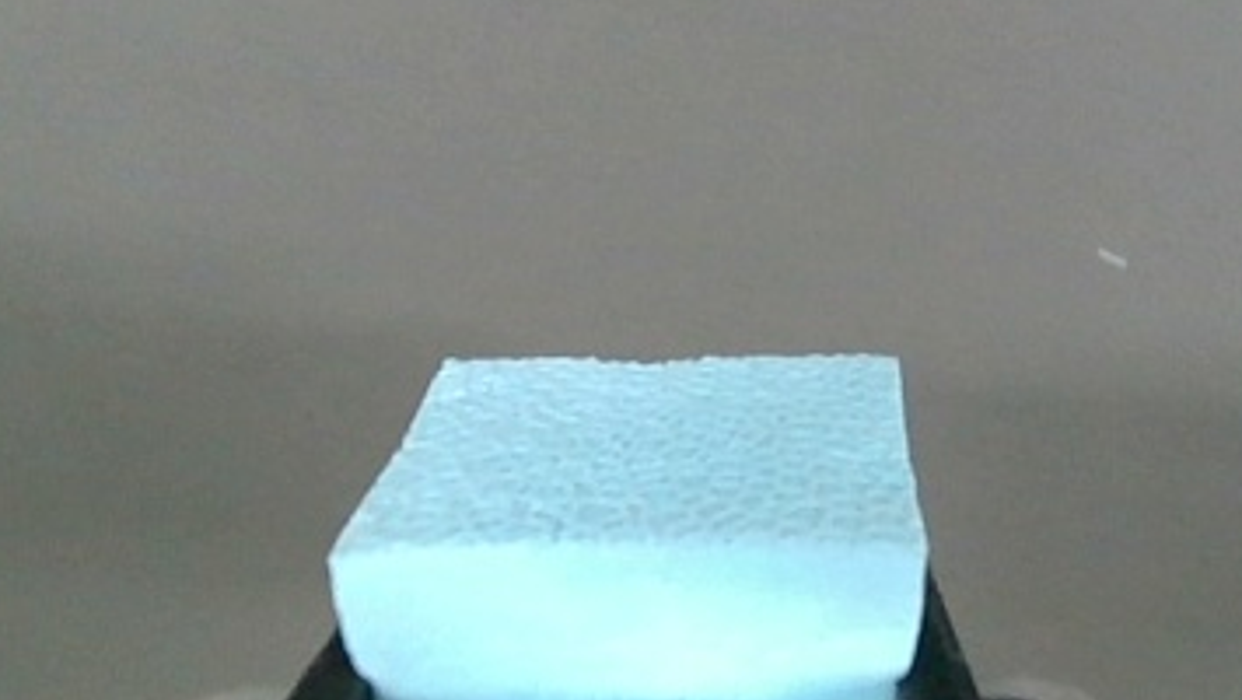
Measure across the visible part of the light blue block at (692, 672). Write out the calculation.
Actual size ≈ 5.1 cm
Opposite edges: (365, 672), (900, 672)
Size in the image = 900 - 365 = 535 px
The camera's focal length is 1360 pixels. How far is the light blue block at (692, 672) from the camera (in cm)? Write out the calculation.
Depth = focal length × actual size / size in the image = 1360 × 5.1 / 535 = 13.0 cm
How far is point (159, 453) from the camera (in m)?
0.41
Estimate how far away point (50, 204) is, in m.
0.40
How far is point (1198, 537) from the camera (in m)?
0.41
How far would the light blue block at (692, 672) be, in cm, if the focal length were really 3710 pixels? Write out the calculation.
Depth = focal length × actual size / size in the image = 3710 × 5.1 / 535 = 35.4 cm
